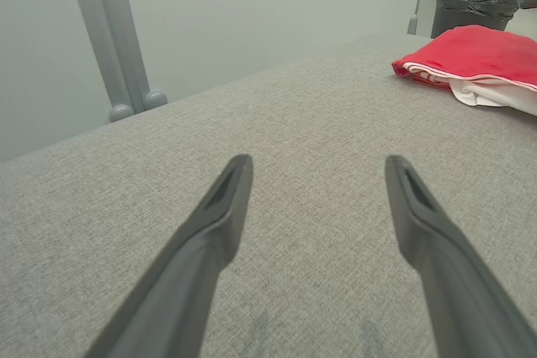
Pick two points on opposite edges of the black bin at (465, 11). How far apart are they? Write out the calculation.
Real size ~ 23.8 cm
Edge pixels: (436, 11), (514, 11)
Size in pixels = 514 - 436 = 78 px
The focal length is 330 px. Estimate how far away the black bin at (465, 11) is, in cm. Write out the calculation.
Distance = focal length * real size / size in pixels = 330 * 23.8 / 78 = 100.7 cm
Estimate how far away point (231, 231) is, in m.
0.08
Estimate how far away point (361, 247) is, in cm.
18.3
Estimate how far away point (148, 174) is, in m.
0.23
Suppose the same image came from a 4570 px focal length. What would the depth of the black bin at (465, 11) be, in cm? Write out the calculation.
Distance = focal length * real size / size in pixels = 4570 * 23.8 / 78 = 1394.4 cm
